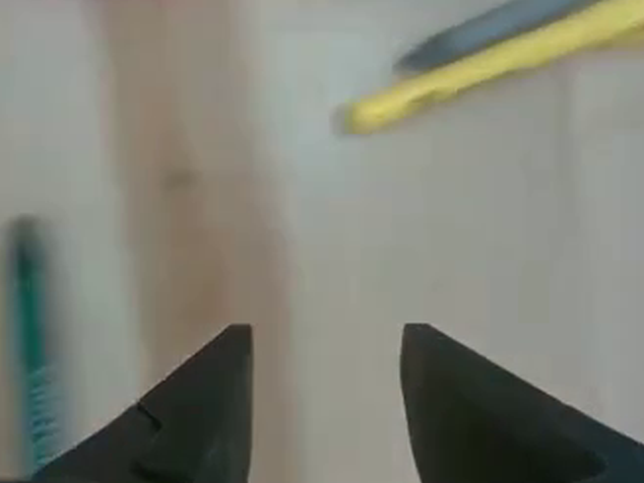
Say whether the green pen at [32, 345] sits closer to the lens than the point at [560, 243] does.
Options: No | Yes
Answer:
Yes
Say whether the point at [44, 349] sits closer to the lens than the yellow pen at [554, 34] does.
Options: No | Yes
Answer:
Yes
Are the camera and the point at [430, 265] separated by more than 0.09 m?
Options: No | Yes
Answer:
Yes
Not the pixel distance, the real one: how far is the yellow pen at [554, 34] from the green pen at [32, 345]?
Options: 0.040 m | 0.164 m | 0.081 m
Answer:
0.164 m
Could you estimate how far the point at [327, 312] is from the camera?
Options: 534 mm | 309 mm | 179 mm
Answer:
179 mm
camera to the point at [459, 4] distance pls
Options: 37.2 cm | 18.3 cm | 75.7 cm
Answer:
18.3 cm
